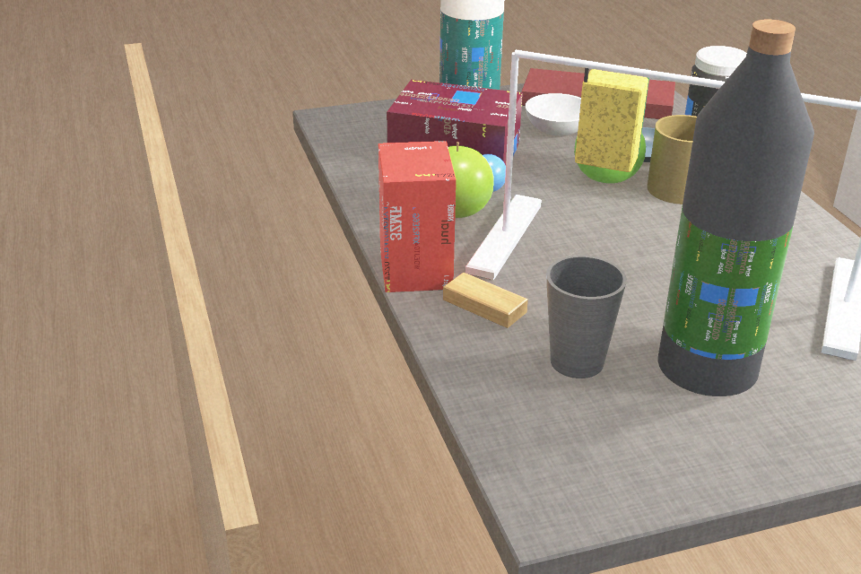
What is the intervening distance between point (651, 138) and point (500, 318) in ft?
1.437

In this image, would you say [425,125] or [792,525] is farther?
[792,525]

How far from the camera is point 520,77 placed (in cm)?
314.0

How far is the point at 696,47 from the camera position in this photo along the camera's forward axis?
3.360m

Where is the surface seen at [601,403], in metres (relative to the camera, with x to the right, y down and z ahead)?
(0.145, 0.098, 0.899)

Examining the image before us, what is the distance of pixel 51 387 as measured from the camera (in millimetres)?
1924

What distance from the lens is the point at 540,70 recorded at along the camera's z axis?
4.766ft

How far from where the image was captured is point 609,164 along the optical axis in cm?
102.8

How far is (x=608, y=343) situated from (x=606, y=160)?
204 millimetres

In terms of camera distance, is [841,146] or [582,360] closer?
[582,360]

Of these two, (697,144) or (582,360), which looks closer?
(697,144)

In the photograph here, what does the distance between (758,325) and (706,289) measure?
0.058 metres

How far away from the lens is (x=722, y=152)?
31.25 inches

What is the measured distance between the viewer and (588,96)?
99.9 centimetres

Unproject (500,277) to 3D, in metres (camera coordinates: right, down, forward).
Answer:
(0.070, -0.009, 1.060)

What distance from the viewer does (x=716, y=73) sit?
1222mm

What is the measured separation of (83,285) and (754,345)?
5.395 feet
